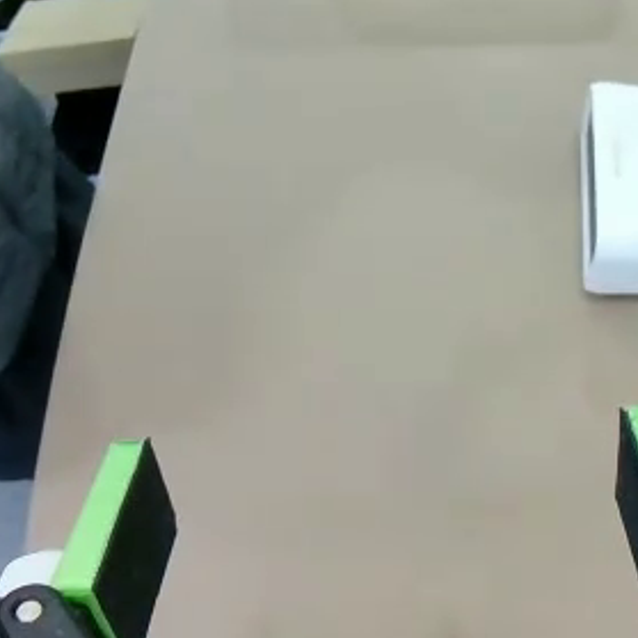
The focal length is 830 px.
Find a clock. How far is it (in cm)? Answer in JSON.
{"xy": [627, 188], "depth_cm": 49.6}
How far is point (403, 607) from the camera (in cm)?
44.4
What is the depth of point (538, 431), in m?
0.493
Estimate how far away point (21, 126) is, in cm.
69.8
